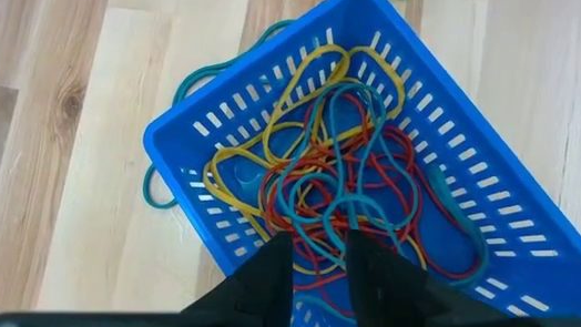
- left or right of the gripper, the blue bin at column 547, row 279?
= right
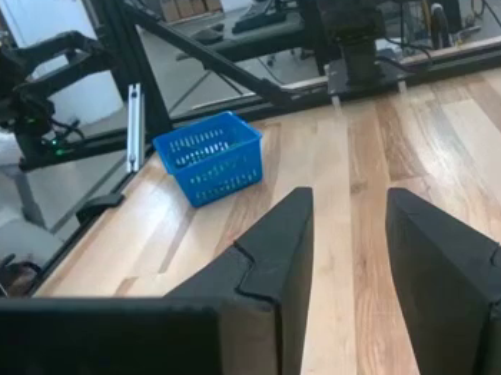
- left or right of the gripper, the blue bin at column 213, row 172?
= left
